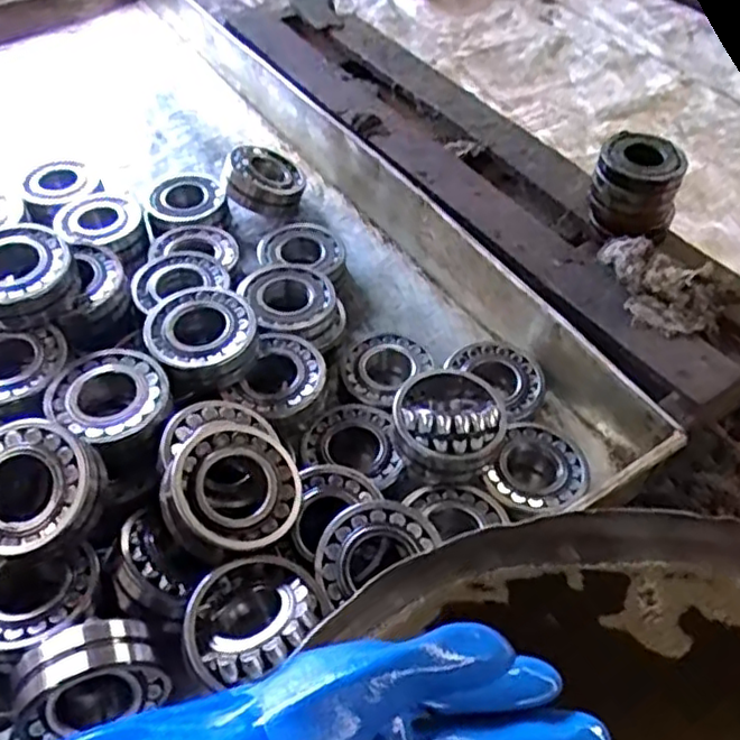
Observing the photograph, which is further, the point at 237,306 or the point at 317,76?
the point at 317,76

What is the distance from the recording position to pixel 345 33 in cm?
123.2

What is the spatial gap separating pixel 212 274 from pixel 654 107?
3.203ft

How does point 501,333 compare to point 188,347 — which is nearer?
point 188,347

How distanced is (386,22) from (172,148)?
2.083 feet

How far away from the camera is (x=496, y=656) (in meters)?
0.262

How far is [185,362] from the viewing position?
693mm

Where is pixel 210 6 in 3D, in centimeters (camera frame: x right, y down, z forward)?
(-34.0, -77.3, 152.4)

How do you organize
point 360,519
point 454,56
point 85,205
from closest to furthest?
1. point 360,519
2. point 85,205
3. point 454,56

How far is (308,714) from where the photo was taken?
8.92 inches

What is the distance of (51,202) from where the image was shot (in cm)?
105.1

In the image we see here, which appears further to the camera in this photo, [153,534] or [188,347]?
[188,347]

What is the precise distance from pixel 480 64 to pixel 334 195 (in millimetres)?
602

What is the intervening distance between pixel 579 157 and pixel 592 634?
992mm

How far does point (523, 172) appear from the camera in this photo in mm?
1075

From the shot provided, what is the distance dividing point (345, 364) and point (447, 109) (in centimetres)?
57.0

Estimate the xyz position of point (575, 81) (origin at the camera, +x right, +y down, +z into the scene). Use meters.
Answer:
(0.397, -0.557, 1.382)

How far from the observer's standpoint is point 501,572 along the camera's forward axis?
510 millimetres

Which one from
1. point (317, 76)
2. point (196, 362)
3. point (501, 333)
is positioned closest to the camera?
point (196, 362)

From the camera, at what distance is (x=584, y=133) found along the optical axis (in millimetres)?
1311

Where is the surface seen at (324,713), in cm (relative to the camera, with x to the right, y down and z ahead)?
(-1.4, 11.0, 22.9)

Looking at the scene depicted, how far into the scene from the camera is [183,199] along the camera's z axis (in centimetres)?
95.9

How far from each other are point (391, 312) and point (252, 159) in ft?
0.918
